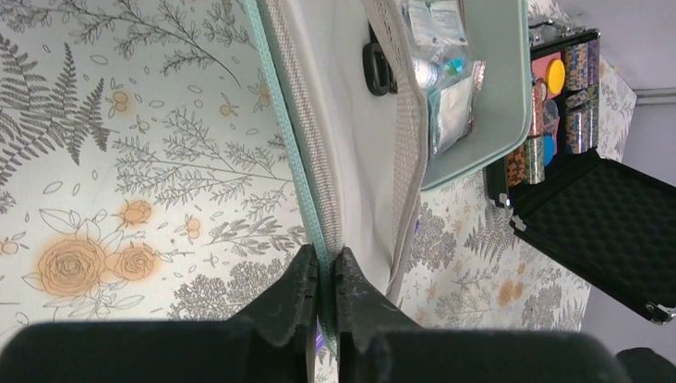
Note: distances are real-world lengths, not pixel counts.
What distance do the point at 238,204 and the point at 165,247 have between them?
69 millimetres

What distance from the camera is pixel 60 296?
0.888 ft

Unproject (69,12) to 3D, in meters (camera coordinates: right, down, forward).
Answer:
(-0.175, -0.116, 0.257)

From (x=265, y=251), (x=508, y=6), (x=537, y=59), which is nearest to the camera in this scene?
(x=265, y=251)

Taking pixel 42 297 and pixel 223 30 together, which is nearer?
pixel 42 297

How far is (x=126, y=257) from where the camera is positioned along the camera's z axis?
0.295 meters

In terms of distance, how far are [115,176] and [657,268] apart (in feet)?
2.032

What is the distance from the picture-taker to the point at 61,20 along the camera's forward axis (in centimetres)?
25.5

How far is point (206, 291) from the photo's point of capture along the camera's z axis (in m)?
0.337

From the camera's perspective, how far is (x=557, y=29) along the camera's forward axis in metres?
0.602

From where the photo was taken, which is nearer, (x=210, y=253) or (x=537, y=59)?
(x=210, y=253)

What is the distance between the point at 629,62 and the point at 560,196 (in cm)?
38.0

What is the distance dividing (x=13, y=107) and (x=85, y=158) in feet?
0.161

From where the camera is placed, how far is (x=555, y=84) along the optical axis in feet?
2.007

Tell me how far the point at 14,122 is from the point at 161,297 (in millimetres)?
158

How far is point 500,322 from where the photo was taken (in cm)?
65.5

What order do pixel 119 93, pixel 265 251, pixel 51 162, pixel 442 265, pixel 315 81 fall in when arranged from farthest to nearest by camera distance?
pixel 442 265, pixel 265 251, pixel 119 93, pixel 51 162, pixel 315 81

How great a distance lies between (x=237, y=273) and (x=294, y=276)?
26.2 centimetres

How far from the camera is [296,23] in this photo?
11.1cm

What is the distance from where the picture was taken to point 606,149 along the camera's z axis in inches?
32.90

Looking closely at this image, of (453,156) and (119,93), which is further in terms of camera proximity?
(453,156)

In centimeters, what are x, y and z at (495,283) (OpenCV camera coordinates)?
(24.9, 14.6, 62.8)

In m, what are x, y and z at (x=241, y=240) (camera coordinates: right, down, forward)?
(-0.086, 0.044, 0.351)
